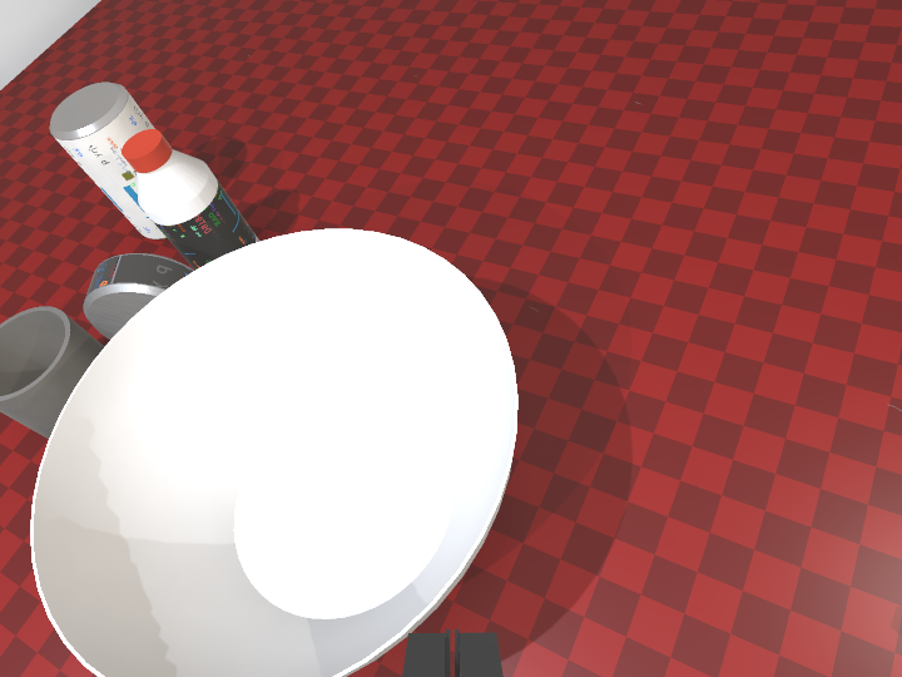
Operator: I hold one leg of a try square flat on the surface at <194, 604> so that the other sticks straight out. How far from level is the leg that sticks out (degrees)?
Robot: 31°
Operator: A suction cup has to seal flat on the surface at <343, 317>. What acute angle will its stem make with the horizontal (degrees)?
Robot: 28°
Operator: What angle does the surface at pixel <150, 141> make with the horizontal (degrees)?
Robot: 1°
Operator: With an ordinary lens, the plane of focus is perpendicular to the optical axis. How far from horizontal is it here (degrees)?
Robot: 36°
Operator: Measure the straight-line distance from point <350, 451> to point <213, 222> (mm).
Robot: 206 mm
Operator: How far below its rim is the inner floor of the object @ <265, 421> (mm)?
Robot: 106 mm
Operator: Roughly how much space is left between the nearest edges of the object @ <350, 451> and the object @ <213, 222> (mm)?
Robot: 95 mm
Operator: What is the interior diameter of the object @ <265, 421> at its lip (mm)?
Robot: 251 mm
